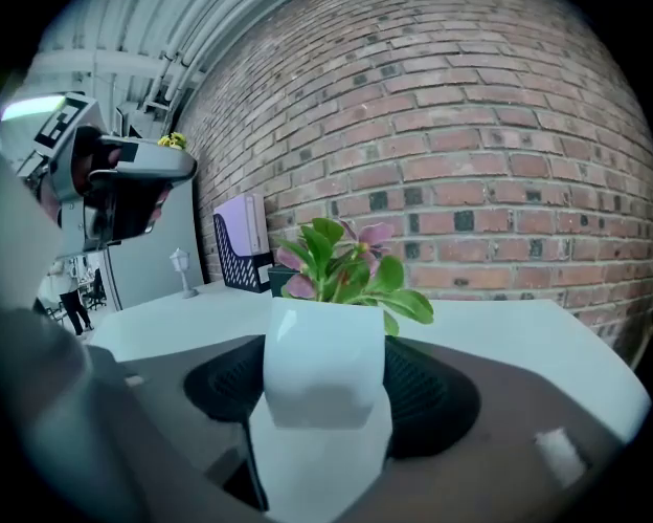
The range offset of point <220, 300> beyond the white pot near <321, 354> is 384 millimeters.
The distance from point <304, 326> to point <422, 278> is 341 millimeters.
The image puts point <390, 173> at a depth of 311 millimeters.
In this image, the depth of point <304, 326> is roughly 70 millimeters.
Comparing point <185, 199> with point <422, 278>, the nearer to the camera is point <422, 278>.
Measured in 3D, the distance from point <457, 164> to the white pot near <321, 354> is 403 millimeters.
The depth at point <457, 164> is 238 millimeters.
